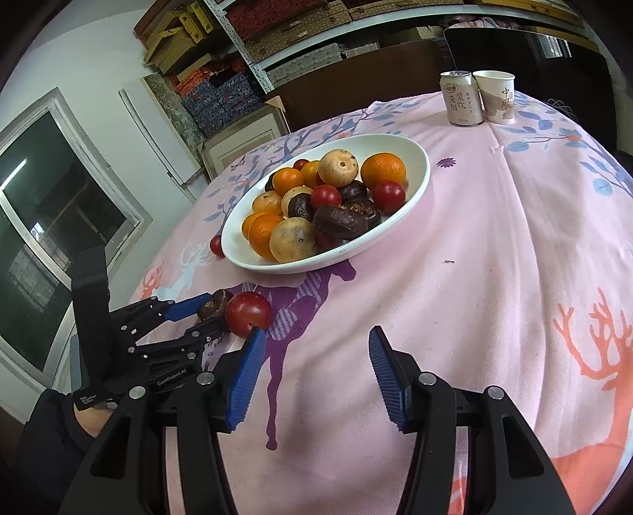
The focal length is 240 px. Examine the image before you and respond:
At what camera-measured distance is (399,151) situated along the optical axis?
26.2 centimetres

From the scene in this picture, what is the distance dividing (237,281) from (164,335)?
0.432 feet

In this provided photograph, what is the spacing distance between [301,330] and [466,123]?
15.34 inches

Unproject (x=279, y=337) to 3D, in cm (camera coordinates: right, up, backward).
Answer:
(-3.2, -5.6, -19.8)

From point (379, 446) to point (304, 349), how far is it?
0.303ft

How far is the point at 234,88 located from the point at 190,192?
2.319 feet

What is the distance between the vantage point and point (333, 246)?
0.623 feet

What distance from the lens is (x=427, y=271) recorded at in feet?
0.567

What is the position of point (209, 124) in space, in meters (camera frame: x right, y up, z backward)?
(-0.718, 0.960, -1.290)

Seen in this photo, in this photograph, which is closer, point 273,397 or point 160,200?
point 273,397

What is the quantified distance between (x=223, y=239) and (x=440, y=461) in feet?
0.923

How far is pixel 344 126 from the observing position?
0.454 metres

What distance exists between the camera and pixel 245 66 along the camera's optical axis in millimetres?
983

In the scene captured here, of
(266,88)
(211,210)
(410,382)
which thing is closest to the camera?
(410,382)

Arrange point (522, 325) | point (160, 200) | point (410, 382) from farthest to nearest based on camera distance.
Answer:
point (160, 200), point (522, 325), point (410, 382)

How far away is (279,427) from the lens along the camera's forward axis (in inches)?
5.65

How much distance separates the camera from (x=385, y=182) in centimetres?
20.8

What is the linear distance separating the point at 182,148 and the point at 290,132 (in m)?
0.755

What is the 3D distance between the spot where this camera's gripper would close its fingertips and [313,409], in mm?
59

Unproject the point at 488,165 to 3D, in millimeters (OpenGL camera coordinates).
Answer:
(196, 120, -211)

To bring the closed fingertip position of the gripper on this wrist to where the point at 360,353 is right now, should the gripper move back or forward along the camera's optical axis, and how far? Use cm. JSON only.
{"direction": "forward", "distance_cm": 2.8}

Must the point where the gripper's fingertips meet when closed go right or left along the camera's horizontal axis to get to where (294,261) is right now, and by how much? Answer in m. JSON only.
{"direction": "left", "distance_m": 0.020}

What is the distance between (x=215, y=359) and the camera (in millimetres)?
211

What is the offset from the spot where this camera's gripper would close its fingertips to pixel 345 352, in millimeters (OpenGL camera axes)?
(18, -21, -33)

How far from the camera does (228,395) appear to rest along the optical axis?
7.2 centimetres

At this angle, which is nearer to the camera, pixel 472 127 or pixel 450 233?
pixel 450 233

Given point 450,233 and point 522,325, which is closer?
point 522,325
